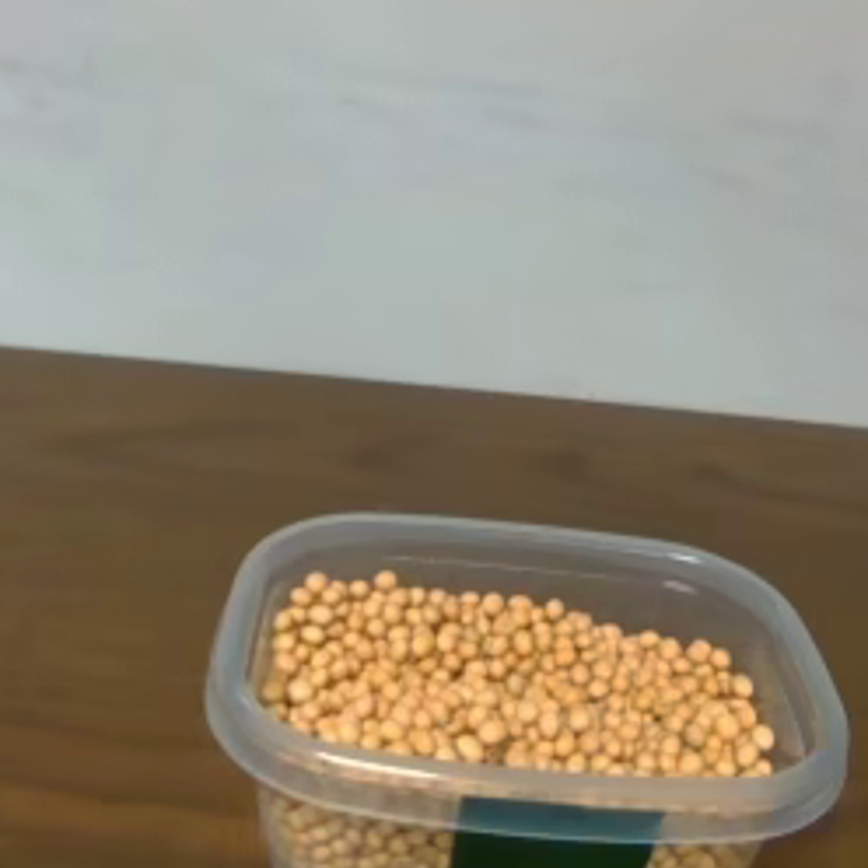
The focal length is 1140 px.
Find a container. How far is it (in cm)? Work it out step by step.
Pixel: (379, 817)
Opposite edges: (209, 716), (846, 746)
Size in pixels = √((846 − 209)² + (746 − 716)²) = 638 px
True size ≈ 15.1 cm
Distance = focal length × true size ÷ size in pixels = 1140 × 15.1 ÷ 638 = 27.0 cm
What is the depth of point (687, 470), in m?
0.553
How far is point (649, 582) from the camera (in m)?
0.345
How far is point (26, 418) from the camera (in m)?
0.545
